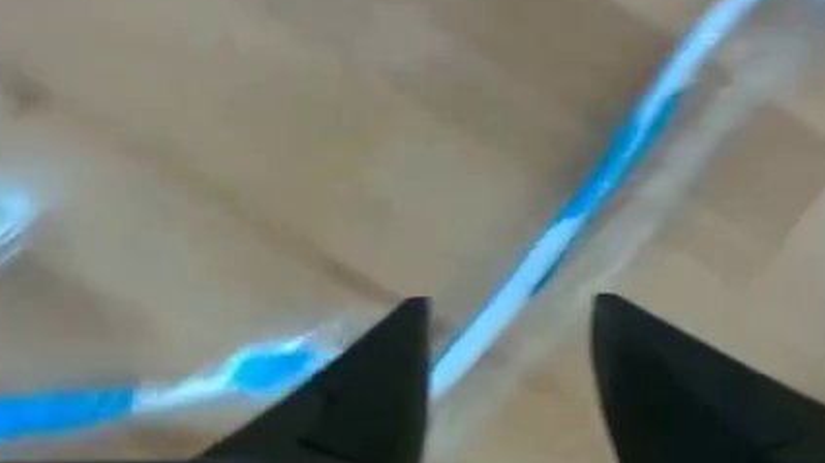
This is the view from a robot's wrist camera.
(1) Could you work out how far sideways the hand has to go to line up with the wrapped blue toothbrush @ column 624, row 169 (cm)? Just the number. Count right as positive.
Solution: 3.1
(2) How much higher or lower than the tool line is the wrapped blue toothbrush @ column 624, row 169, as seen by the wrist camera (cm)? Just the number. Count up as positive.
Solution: 1.2
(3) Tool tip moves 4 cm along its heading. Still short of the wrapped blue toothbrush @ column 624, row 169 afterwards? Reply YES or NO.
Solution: YES.
